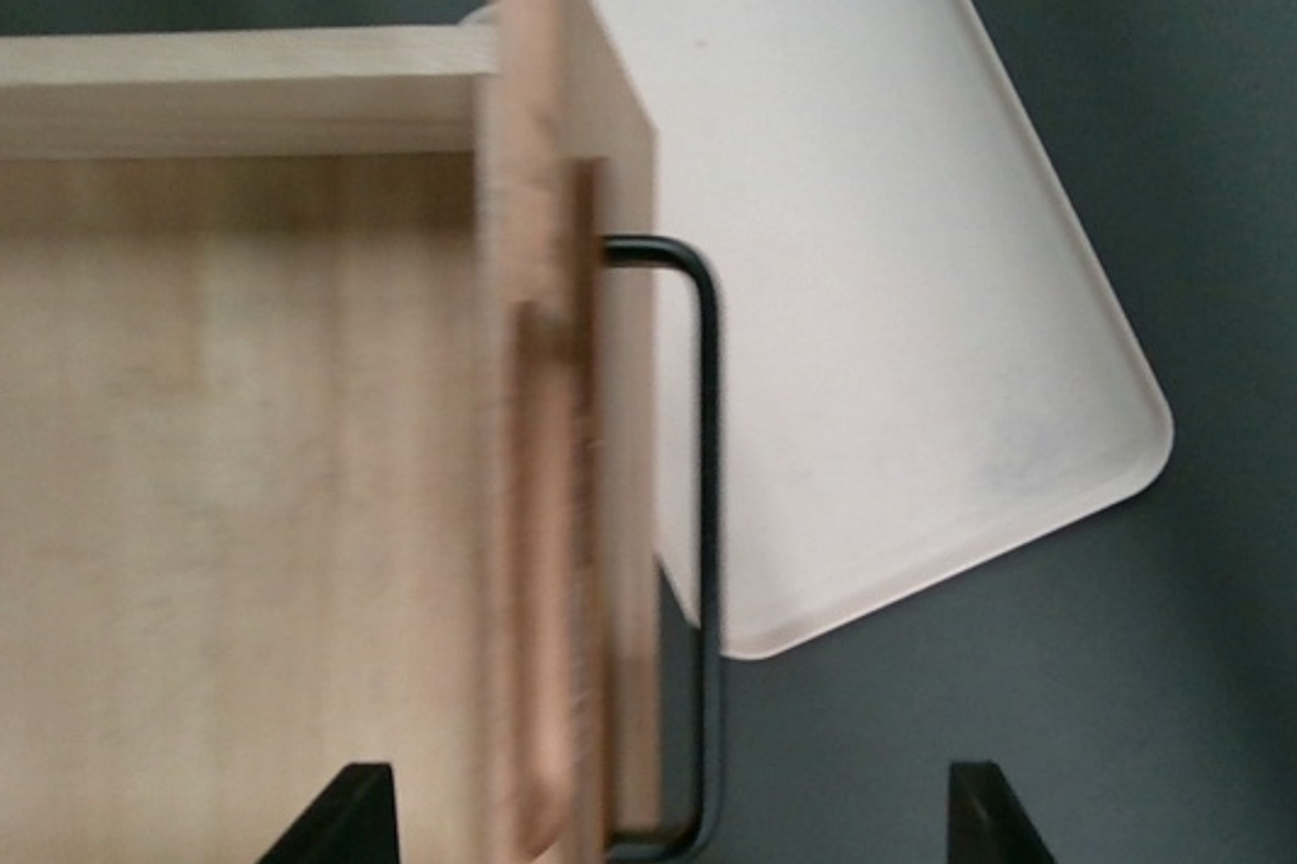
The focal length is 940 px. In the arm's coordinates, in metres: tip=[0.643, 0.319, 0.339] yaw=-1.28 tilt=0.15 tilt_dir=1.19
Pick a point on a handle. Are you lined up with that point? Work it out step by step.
Handle: at (658, 845)
Spot straight below the gripper: (787, 533)
Gap right in the picture ≈ -0.021 m
Gap up in the picture ≈ -0.055 m
Picture right, in the arm's axes = (cos(yaw), sin(yaw)) = (cos(-1.28), sin(-1.28)) = (0.287, -0.958)
Picture up, in the arm's axes = (-sin(yaw), cos(yaw)) = (0.958, 0.287)
Move = gap right · picture right + gap up · picture up = -0.021 · (0.287, -0.958) + (-0.055) · (0.958, 0.287) = (-0.059, 0.004) m
New position = tip + move = (0.643, 0.319) + (-0.059, 0.004) = (0.584, 0.323) m
Distance to move = √((-0.059)² + 0.004²) = 0.059 m
Lined up (within 0.02 m)? 0.059 ≥ 0.02, so no
